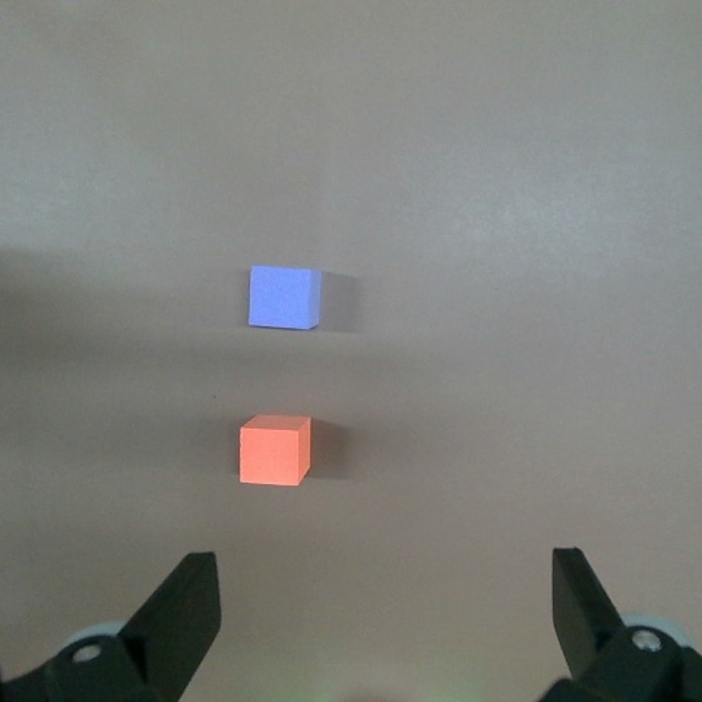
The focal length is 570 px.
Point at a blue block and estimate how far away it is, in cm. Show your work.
Position in the image: (284, 293)
Endpoints: (251, 296), (319, 299)
Size in the image = sqrt((319 - 251)^2 + (299 - 296)^2) = 68 px
Physical size ≈ 6.8 cm
Distance from the camera = focal length * physical size / size in the image = 570 * 6.8 / 68 = 57.0 cm
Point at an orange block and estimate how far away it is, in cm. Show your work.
Position in the image: (275, 439)
Endpoints: (275, 416), (275, 484)
Size in the image = 484 - 416 = 68 px
Physical size ≈ 7.4 cm
Distance from the camera = focal length * physical size / size in the image = 570 * 7.4 / 68 = 62.0 cm
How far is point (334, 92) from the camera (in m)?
0.593
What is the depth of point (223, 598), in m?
0.686
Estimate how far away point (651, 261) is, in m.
0.610
